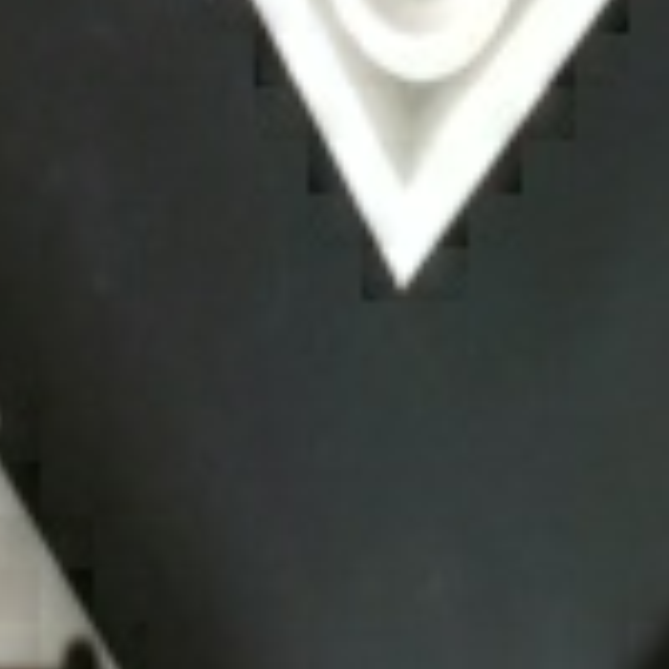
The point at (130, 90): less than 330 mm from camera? Yes.
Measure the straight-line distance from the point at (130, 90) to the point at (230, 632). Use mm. 63 mm.
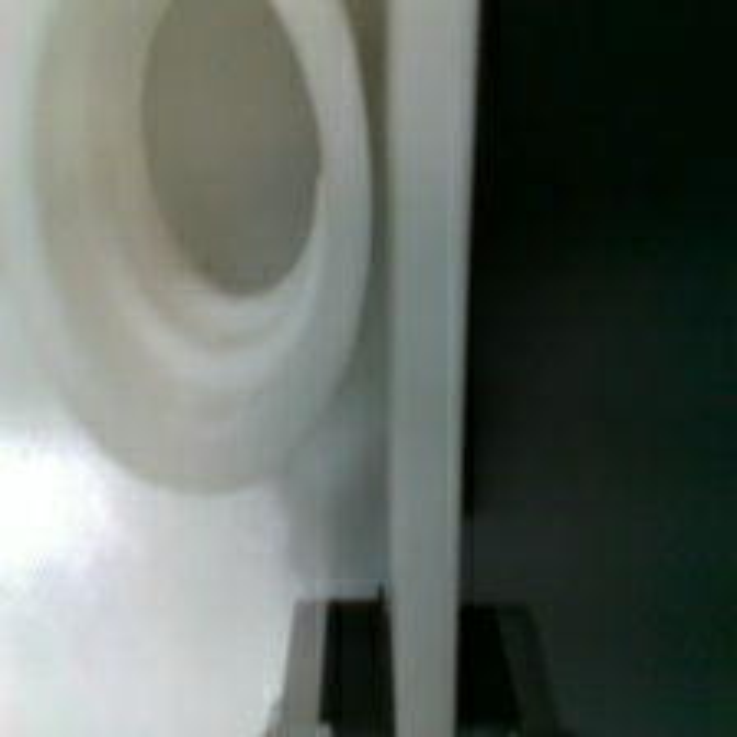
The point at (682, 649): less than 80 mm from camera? No.
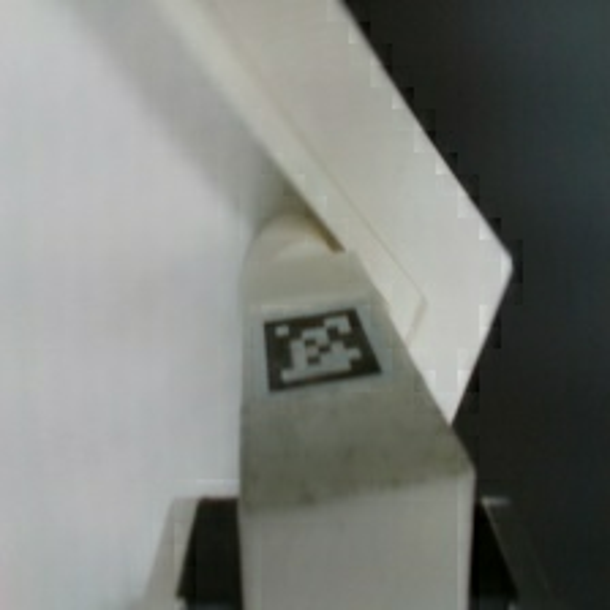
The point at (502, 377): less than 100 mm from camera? No.
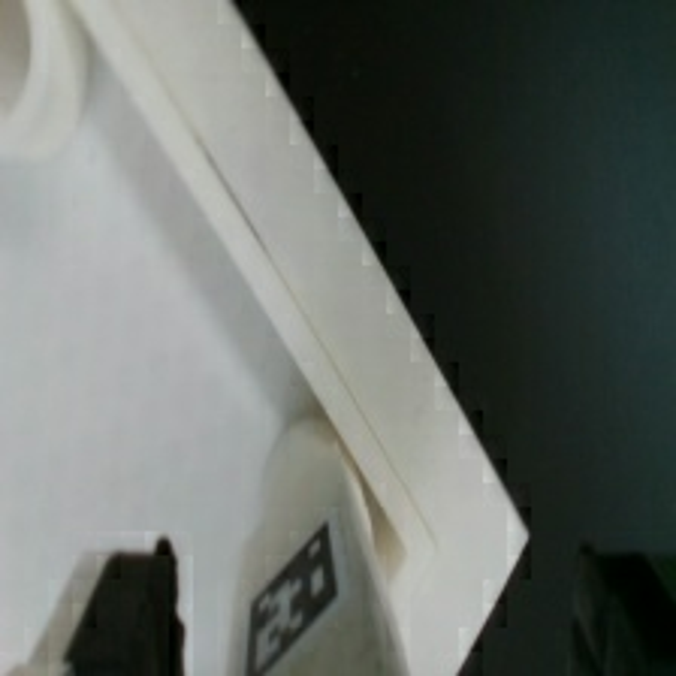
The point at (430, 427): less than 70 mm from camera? No.
